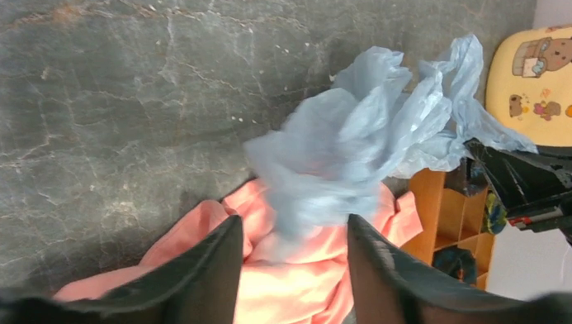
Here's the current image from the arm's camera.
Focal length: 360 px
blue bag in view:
Yes
